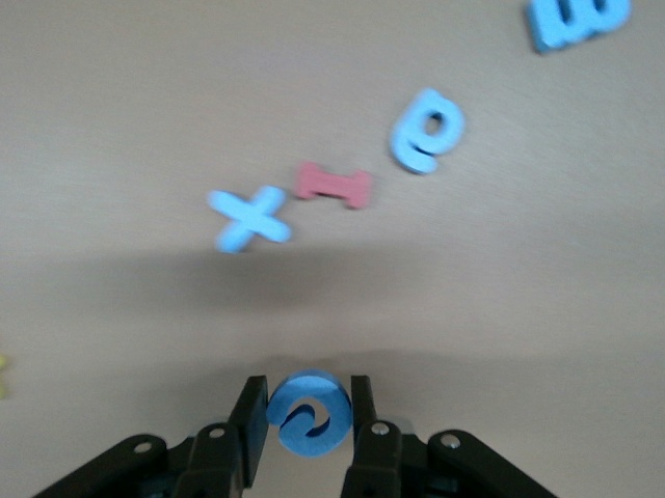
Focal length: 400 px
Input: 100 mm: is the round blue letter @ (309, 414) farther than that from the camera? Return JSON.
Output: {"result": true}
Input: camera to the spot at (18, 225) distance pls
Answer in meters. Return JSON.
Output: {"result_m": 0.197}
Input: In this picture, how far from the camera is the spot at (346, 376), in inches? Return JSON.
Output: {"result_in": 7.6}
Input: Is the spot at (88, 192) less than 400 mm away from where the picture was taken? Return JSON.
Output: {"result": true}
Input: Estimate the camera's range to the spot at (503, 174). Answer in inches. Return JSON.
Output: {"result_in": 7.2}
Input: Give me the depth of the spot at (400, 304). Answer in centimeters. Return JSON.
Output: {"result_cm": 19.0}
